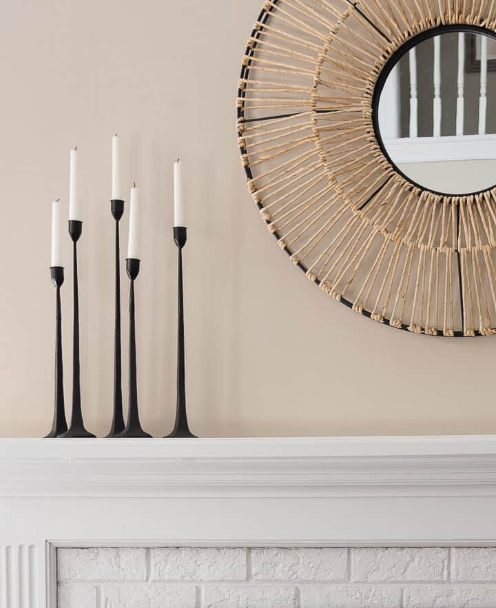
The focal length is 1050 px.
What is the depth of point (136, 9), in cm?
229.1
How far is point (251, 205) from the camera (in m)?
2.260
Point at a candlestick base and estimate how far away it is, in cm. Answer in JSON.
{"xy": [133, 433], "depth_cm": 214.3}
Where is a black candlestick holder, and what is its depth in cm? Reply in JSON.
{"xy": [117, 325], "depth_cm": 218.2}
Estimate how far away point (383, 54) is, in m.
2.197
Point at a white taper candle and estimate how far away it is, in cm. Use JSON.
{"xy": [134, 225], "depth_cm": 216.3}
